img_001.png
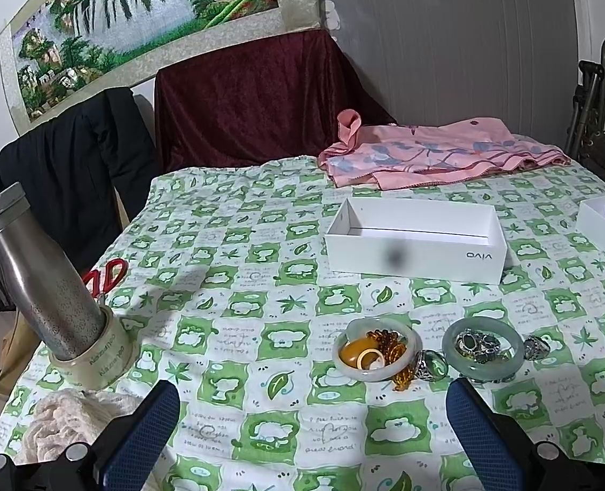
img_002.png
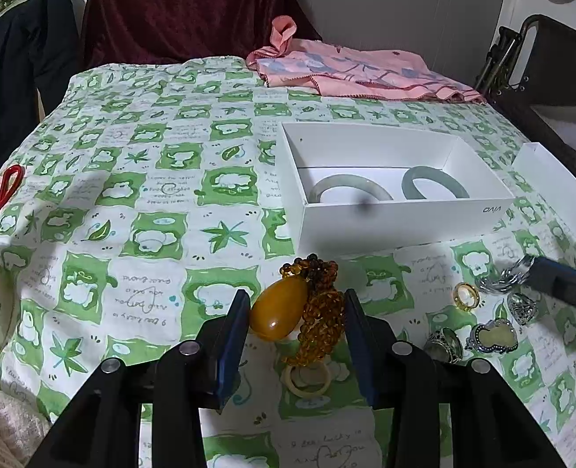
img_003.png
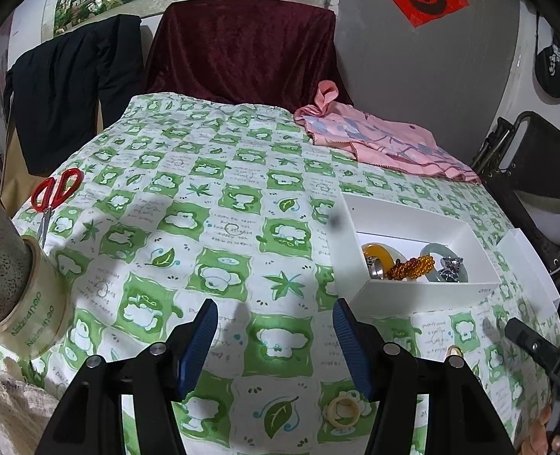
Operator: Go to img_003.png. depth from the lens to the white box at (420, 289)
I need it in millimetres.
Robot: 145mm
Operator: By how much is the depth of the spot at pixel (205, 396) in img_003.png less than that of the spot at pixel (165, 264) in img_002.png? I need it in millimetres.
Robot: 52mm
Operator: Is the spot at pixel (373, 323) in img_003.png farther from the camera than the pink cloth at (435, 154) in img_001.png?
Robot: No
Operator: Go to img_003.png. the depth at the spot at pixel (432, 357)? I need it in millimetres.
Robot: 141mm
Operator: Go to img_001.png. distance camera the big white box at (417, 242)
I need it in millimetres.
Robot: 306mm
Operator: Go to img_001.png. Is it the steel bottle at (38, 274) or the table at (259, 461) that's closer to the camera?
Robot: The table
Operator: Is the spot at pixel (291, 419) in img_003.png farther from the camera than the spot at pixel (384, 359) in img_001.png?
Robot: No
